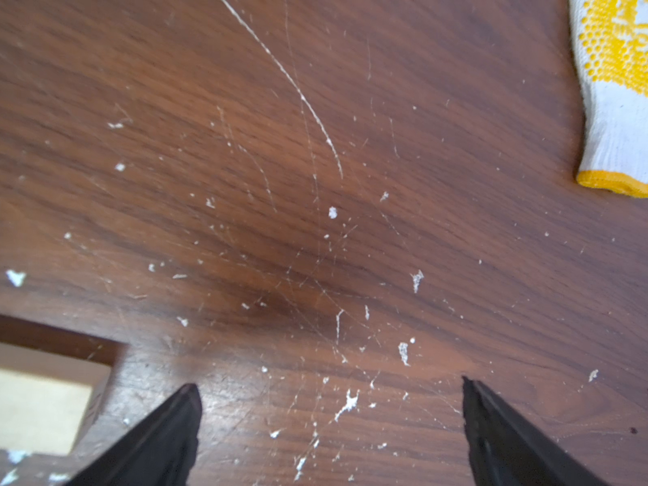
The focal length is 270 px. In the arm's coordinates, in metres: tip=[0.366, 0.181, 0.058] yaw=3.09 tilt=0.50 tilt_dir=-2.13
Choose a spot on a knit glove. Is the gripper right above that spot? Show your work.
Knit glove: at (636, 39)
Spot straight below the gripper: (305, 357)
Gap right in the image ≈ 0.199 m
Gap up in the image ≈ 0.166 m
Image right, in the arm's axes = (cos(yaw), sin(yaw)) = (cos(3.09), sin(3.09)) = (-0.999, 0.052)
Image up, in the arm's axes = (-sin(yaw), cos(yaw)) = (-0.052, -0.999)
Move = gap right * image right + gap up * image up = 0.199 * (-0.999, 0.052) + 0.166 * (-0.052, -0.999) = (-0.207, -0.155) m
New position = tip + move = (0.366, 0.181) + (-0.207, -0.155) = (0.159, 0.026) m
Distance to move = sqrt((-0.207)^2 + (-0.155)^2) = 0.259 m
Lined up (within 0.02 m)? 0.259 >= 0.02, so no
